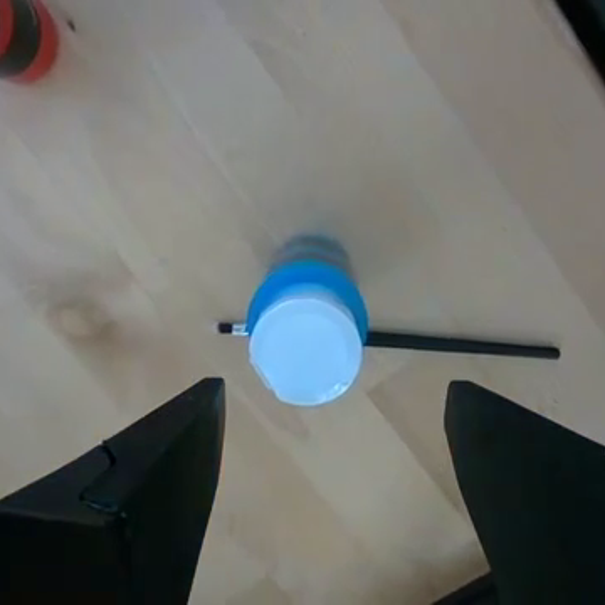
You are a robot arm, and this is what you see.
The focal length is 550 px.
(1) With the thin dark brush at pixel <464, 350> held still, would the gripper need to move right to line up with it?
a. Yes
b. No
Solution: a. Yes
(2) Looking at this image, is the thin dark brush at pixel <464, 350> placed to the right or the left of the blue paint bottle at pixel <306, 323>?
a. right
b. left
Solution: a. right
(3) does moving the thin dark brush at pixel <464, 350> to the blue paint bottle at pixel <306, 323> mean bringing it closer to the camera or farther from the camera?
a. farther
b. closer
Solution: b. closer
